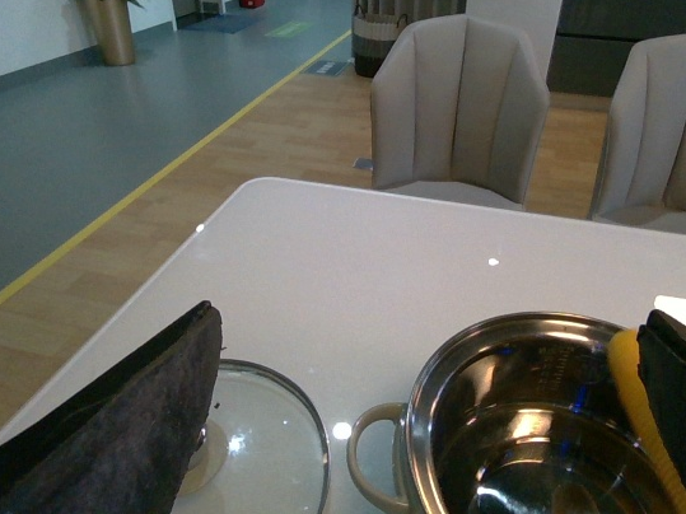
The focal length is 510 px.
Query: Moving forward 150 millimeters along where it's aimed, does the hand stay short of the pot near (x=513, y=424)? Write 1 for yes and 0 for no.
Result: 1
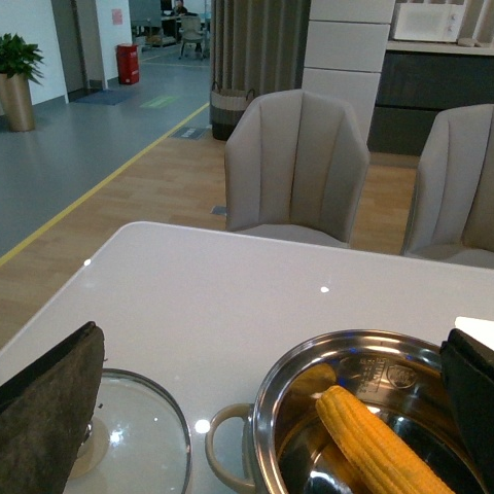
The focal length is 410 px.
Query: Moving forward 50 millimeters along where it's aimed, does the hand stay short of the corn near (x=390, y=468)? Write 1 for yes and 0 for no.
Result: 1
